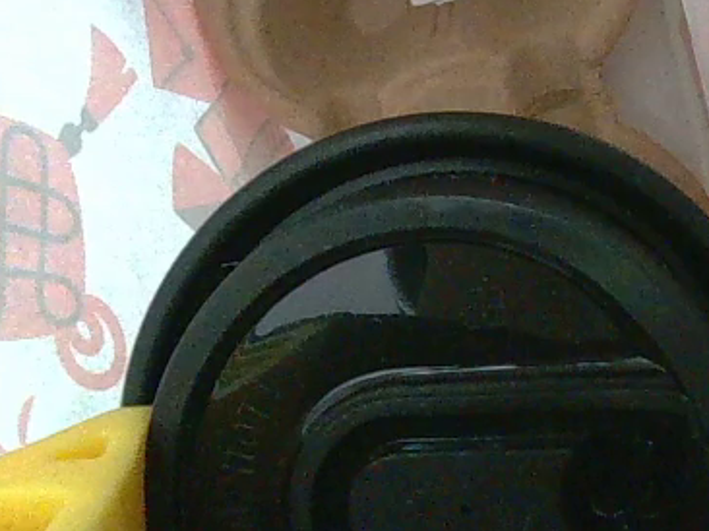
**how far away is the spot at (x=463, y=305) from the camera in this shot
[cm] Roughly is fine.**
8

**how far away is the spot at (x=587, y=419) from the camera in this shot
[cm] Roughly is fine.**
8

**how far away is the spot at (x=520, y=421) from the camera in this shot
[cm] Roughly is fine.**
8

